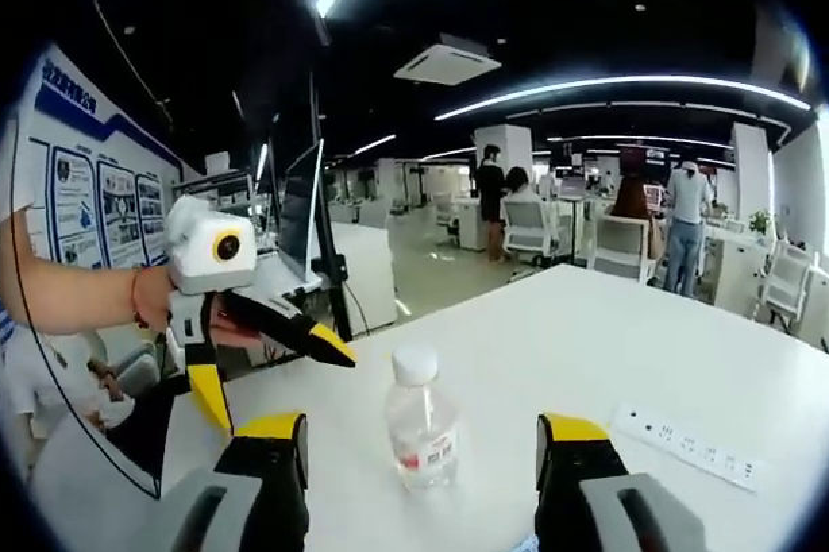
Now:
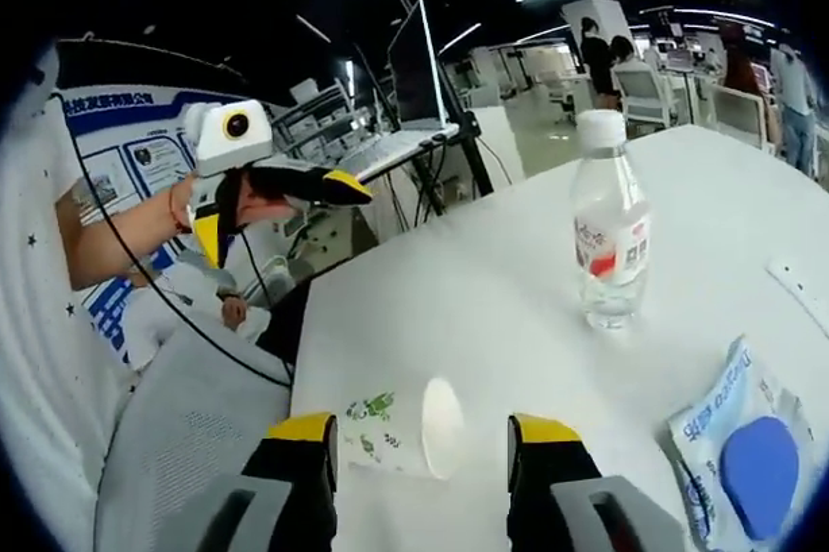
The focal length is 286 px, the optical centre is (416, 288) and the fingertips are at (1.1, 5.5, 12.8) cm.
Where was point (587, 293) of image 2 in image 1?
[403, 472]
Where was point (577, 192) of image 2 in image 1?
[391, 402]
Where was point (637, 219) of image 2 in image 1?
[439, 435]
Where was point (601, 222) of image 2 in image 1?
[405, 436]
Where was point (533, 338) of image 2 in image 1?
[360, 500]
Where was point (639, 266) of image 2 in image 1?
[444, 461]
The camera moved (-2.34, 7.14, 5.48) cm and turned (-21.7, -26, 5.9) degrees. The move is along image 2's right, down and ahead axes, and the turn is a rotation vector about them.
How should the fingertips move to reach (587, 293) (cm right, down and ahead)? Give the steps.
In image 1: (403, 472)
Lens distortion: too large to triangulate
Estimated depth: about 20.0 cm
Right of the camera: about 13.7 cm
Down from the camera: about 0.4 cm
From the fingertips = (right, down, depth) - fingertips = (13.7, 0.4, 20.0) - (1.1, 5.5, 12.8) = (12.6, -5.1, 7.2) cm
Is that point where the fingertips would close? no
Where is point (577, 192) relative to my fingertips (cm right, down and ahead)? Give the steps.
In image 1: (391, 402)
Lens distortion: too large to triangulate
Estimated depth: about 16.0 cm
Right of the camera: about 10.6 cm
Down from the camera: about -6.4 cm
From the fingertips = (right, down, depth) - fingertips = (10.6, -6.4, 16.0) - (1.1, 5.5, 12.8) = (9.5, -11.9, 3.2) cm
Is that point where the fingertips would close? no
